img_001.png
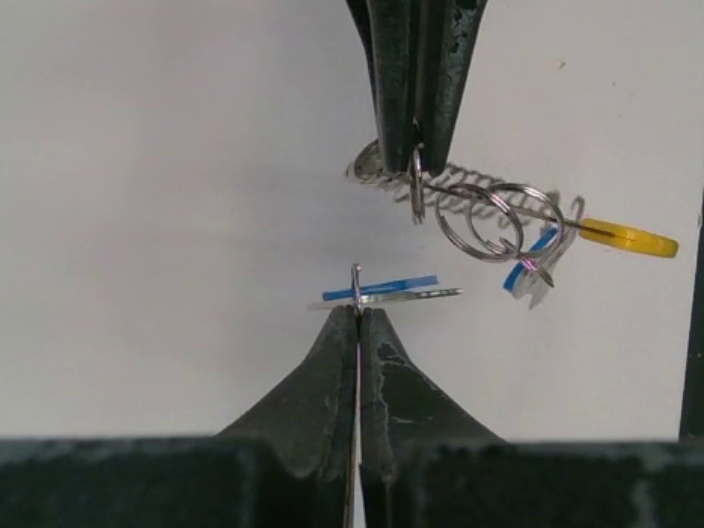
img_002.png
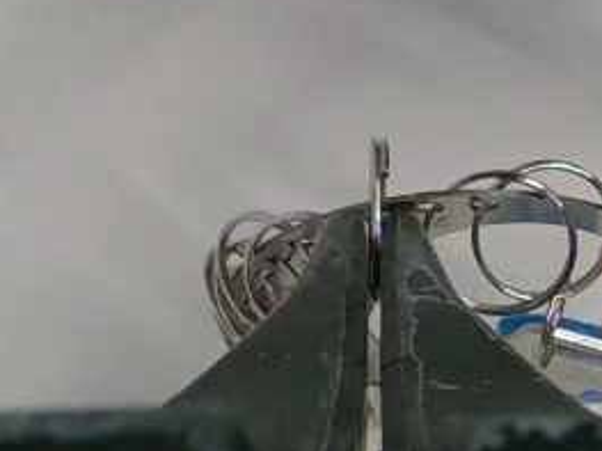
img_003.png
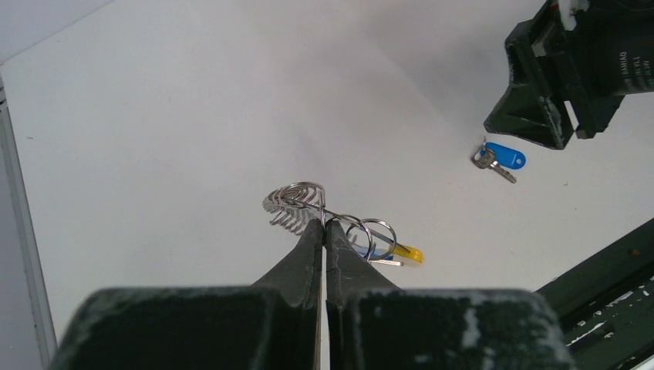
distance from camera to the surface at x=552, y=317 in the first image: 32 centimetres
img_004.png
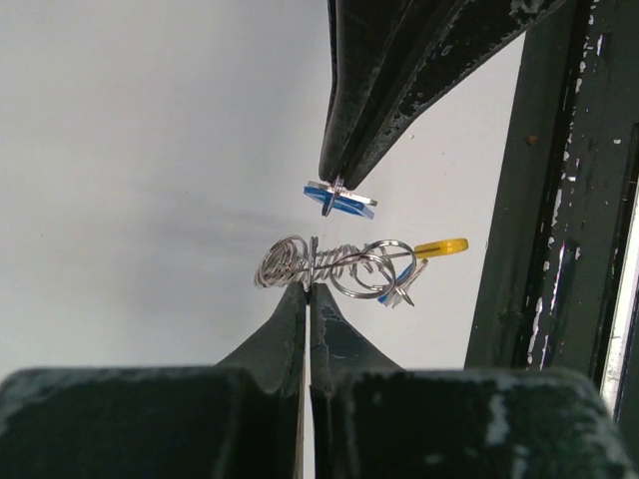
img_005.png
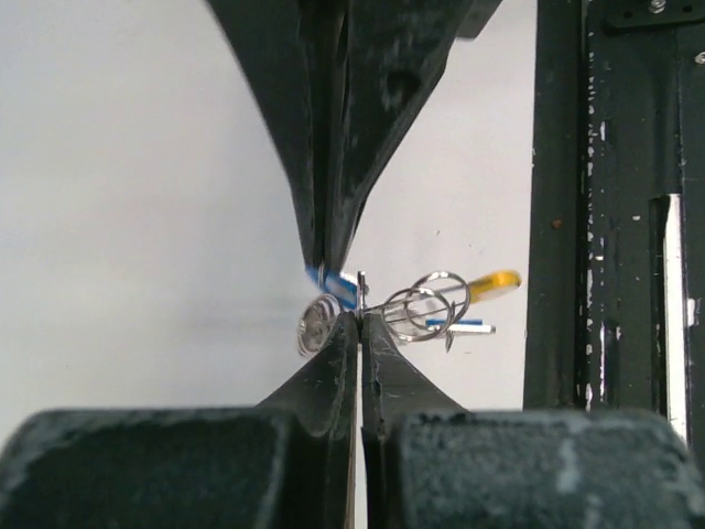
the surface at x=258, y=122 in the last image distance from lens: 45 centimetres
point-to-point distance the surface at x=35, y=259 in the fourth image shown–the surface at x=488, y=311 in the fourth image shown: 43 centimetres
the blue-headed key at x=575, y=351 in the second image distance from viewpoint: 16 centimetres
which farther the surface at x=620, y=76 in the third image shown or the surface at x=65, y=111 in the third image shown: the surface at x=65, y=111 in the third image shown
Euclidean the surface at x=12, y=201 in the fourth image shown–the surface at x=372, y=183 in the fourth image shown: 37 centimetres
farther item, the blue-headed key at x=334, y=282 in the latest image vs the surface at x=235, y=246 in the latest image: the surface at x=235, y=246 in the latest image
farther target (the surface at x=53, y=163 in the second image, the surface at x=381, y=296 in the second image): the surface at x=53, y=163 in the second image
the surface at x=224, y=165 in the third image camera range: 42 centimetres
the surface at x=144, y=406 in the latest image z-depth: 42 centimetres
